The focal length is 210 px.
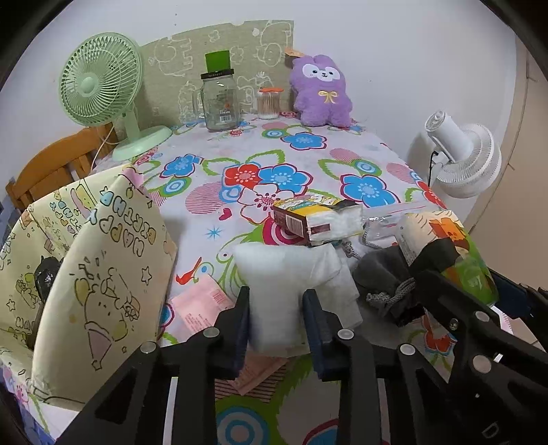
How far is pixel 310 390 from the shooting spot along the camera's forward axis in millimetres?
109

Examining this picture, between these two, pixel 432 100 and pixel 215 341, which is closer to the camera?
pixel 215 341

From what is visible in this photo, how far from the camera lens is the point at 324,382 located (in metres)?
0.112

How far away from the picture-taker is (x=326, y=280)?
0.127 m

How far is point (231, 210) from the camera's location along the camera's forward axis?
0.226 meters

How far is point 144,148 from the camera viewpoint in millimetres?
383

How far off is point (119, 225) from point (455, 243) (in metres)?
0.197

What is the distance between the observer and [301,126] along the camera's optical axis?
1.358ft

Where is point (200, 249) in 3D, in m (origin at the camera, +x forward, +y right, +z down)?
(0.190, -0.072, 0.010)

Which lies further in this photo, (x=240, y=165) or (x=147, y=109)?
(x=147, y=109)

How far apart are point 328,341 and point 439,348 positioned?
0.127 metres

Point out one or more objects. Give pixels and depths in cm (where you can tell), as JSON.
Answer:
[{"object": "cream gift bag", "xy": [89, 274]}, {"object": "white soft pack", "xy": [274, 284], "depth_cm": 11.4}, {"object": "opened tissue packet", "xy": [319, 219], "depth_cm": 13.9}, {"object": "flowered tablecloth", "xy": [301, 161], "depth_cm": 29.7}, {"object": "purple plush toy", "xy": [320, 91], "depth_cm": 37.1}]

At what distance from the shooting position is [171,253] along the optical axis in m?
0.172

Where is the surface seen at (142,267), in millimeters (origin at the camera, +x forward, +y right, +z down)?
(121, -90, 19)

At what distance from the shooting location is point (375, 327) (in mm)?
135

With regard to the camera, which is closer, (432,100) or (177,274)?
(177,274)

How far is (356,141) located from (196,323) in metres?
0.400

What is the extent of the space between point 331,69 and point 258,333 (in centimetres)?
54.6
